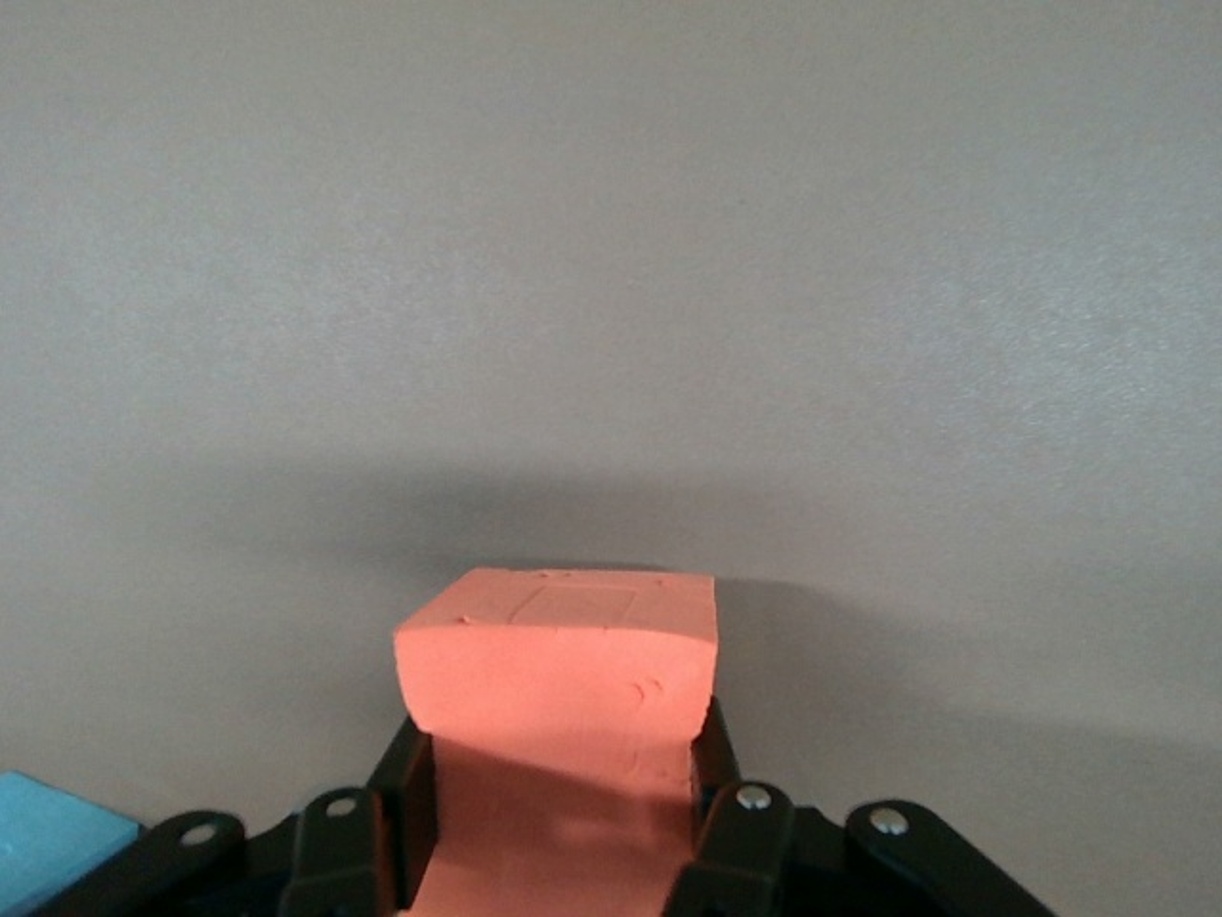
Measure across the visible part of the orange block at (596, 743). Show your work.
Actual size ≈ 4.7 cm
Edges: (436, 743), (690, 743)
Size in pixels = 690 − 436 = 254 px
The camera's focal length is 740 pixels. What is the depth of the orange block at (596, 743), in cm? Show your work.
Distance = focal length × actual size / size in pixels = 740 × 4.7 / 254 = 13.7 cm
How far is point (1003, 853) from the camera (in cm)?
20.4
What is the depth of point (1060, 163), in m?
0.195
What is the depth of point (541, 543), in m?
0.231
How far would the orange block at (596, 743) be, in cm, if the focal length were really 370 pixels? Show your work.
Distance = focal length × actual size / size in pixels = 370 × 4.7 / 254 = 6.8 cm
